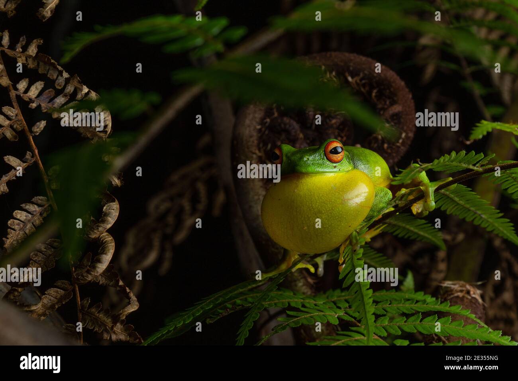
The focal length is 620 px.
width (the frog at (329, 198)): 3.3 cm.
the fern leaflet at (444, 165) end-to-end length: 3.1 cm.
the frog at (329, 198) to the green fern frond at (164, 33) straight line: 7.0 cm.
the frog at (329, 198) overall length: 5.7 cm.
